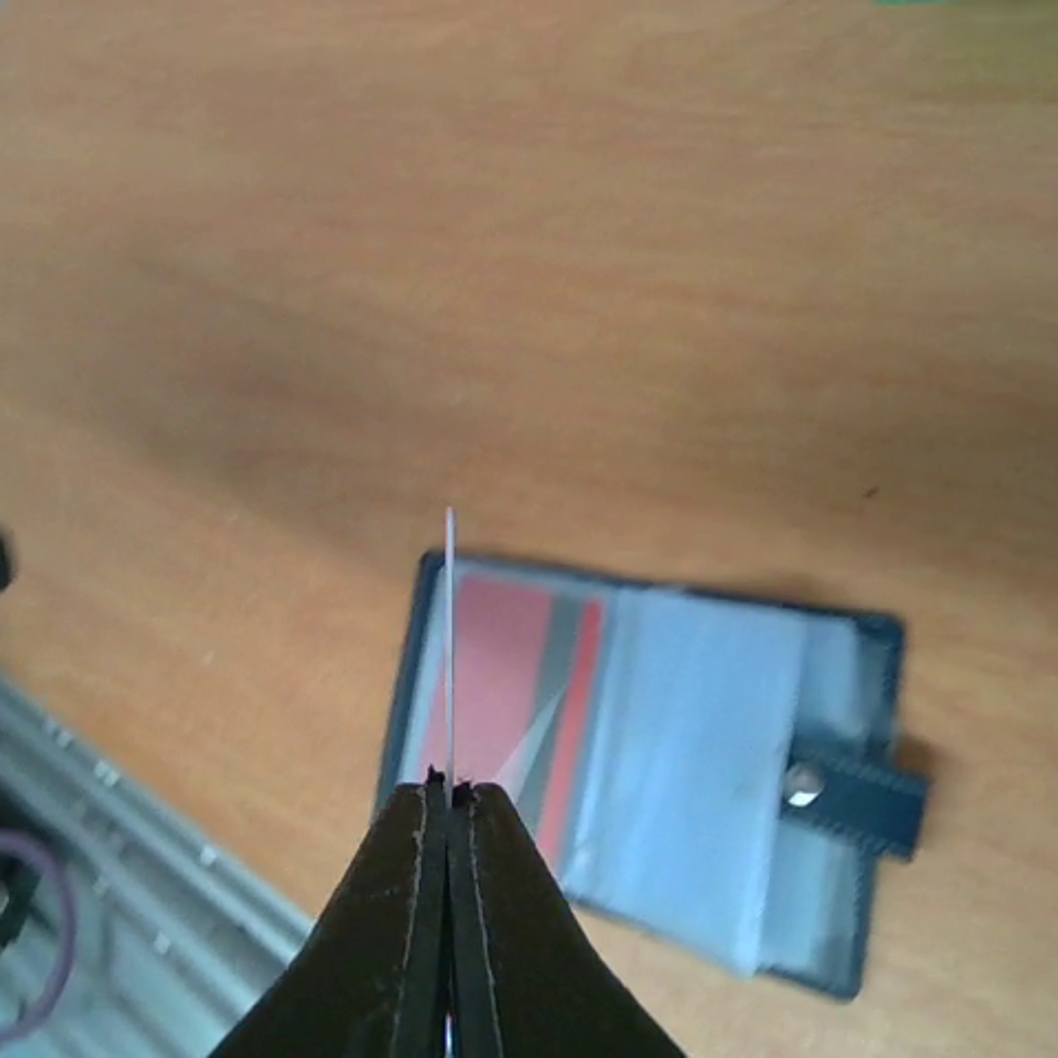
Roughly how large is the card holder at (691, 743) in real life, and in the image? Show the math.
Actual span ≈ 13.5 cm
Edges: (458, 746), (922, 815)
Span in pixels = √((922 − 458)² + (815 − 746)²) = 469 px
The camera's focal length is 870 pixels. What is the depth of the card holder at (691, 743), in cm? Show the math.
Depth = focal length × actual span ÷ span in pixels = 870 × 13.5 ÷ 469 = 25.0 cm
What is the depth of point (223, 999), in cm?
33.3
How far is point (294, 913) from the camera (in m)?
0.32
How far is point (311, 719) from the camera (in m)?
0.33
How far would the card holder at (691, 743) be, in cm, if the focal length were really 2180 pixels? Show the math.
Depth = focal length × actual span ÷ span in pixels = 2180 × 13.5 ÷ 469 = 62.8 cm
